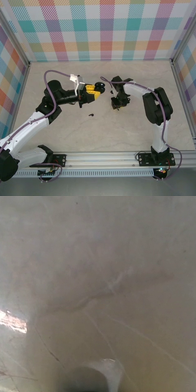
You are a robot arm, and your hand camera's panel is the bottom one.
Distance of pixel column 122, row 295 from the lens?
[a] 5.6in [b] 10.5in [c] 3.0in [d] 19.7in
c
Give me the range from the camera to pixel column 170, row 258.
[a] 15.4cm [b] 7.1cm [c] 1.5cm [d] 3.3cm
b
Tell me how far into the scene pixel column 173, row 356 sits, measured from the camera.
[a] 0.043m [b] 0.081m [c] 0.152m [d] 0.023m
b
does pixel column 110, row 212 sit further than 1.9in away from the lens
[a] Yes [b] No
a
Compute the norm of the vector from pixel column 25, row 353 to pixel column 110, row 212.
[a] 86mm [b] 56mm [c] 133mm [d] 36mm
b
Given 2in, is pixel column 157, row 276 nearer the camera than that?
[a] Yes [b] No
b
